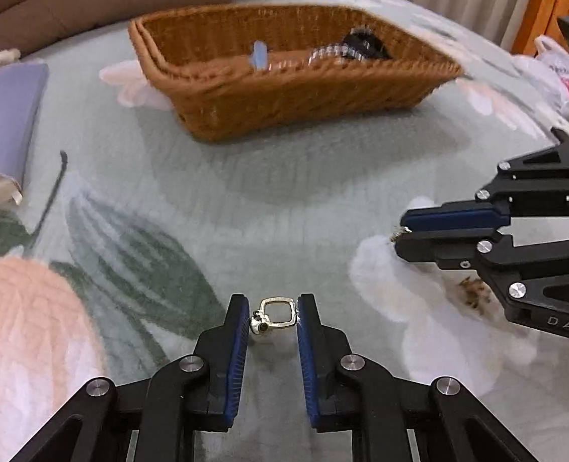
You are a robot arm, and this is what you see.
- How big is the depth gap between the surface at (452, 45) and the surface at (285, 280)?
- Roughly 42.6 cm
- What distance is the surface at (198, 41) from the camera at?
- Roughly 26.2 cm
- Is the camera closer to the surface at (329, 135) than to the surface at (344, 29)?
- Yep
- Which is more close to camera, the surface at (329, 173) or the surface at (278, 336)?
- The surface at (278, 336)
